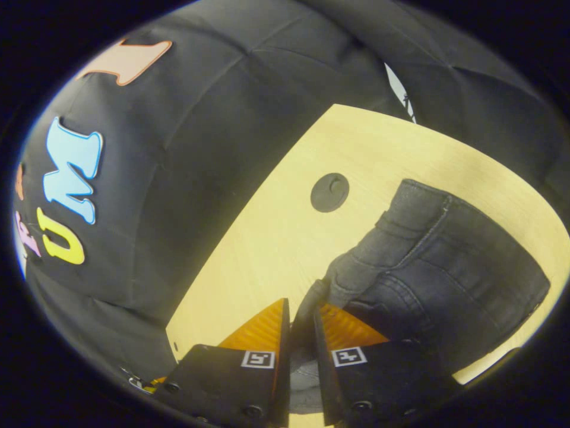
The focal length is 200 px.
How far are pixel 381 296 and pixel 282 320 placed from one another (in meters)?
0.077

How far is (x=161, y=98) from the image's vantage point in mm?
270

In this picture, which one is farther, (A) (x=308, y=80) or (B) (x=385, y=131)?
(A) (x=308, y=80)

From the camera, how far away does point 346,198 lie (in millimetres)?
202

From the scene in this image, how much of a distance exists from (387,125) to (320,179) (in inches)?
4.82

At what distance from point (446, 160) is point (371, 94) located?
0.410m

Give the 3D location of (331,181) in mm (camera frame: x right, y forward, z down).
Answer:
(57, 226, -46)

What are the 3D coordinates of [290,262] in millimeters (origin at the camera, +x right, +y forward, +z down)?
(7, 230, 68)

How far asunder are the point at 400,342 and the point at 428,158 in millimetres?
184

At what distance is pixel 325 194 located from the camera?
0.226 m

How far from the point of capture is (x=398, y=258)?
0.370 ft

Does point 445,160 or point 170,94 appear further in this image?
point 170,94

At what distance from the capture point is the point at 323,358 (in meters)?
0.062

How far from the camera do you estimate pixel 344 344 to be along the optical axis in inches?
2.81

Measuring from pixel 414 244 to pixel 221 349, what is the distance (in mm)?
135

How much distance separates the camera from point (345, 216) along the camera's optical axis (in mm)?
196

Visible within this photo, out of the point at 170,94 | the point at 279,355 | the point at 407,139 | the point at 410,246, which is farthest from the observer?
the point at 170,94

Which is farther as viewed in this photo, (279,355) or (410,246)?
(410,246)

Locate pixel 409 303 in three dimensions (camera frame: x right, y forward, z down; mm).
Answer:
(96, 110, 79)

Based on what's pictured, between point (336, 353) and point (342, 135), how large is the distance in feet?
0.918

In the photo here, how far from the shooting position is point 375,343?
0.064 meters

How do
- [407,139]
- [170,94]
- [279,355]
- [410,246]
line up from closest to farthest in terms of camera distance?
[279,355], [410,246], [407,139], [170,94]

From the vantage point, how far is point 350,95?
395mm
